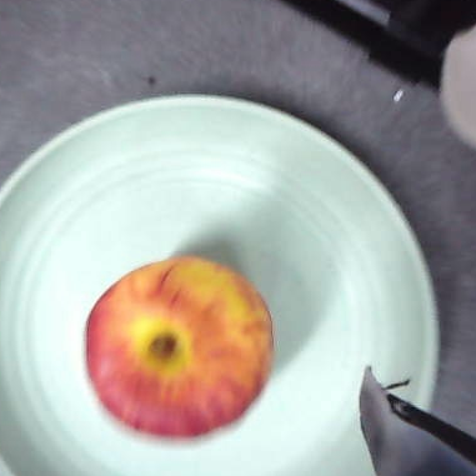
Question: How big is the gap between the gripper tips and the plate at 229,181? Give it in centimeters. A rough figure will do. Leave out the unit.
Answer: 14

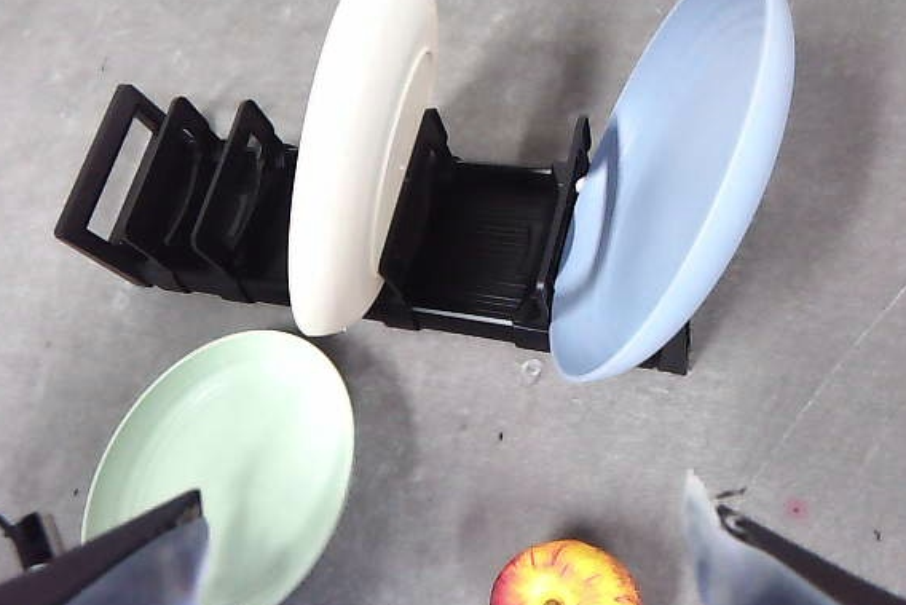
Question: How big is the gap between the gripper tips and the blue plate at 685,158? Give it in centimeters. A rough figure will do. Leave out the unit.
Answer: 27

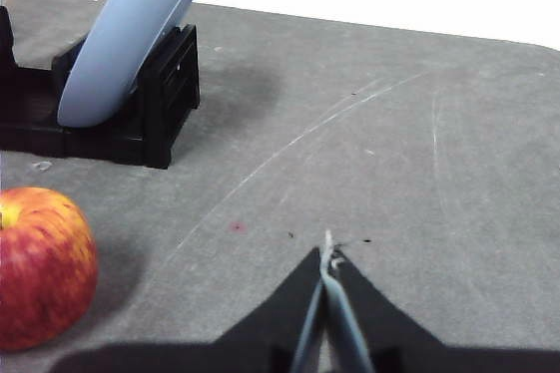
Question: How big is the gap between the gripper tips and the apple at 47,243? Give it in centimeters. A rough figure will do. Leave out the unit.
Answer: 14

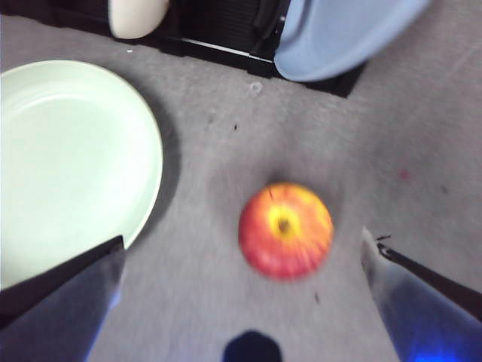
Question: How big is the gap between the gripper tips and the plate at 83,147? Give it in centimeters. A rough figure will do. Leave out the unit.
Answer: 24

